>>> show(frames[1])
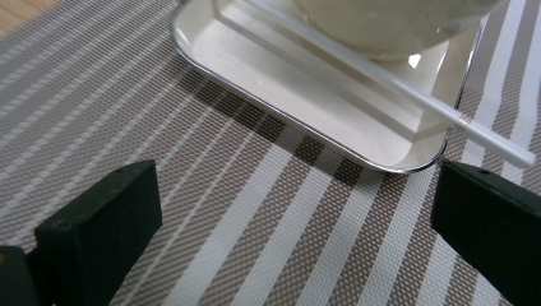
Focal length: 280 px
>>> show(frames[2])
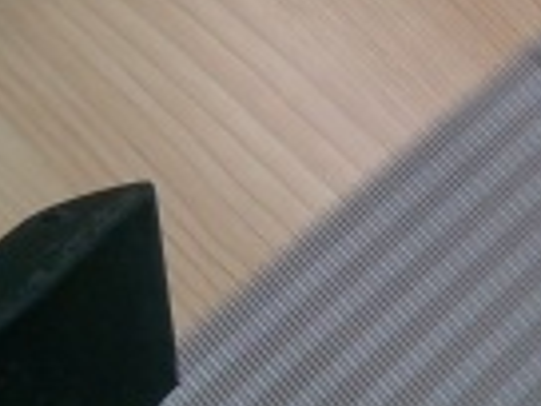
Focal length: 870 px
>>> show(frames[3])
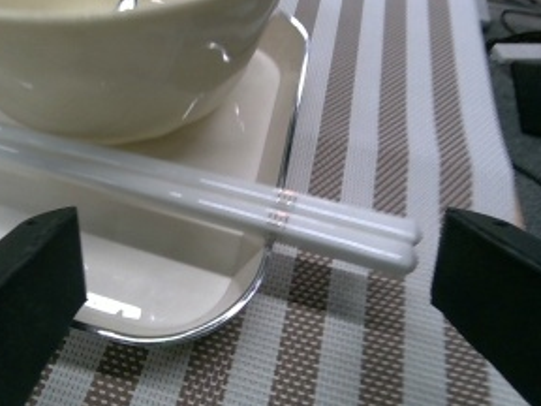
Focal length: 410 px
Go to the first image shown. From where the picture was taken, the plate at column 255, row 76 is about 154 millimeters away.
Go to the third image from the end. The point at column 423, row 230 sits 132 millimeters from the camera.
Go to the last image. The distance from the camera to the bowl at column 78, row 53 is 85 millimeters.
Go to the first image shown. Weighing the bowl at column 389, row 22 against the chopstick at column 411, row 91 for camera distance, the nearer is the bowl.
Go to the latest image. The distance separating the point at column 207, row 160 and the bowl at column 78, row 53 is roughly 66 millimeters.
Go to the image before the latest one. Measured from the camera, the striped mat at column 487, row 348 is 243 millimeters away.
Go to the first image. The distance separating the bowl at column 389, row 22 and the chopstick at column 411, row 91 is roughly 38 millimeters.
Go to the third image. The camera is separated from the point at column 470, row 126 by 175 millimeters.
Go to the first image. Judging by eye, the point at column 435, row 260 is 127 millimeters from the camera.
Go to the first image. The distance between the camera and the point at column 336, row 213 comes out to 130 millimeters.
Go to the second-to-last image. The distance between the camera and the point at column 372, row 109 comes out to 278 millimeters.
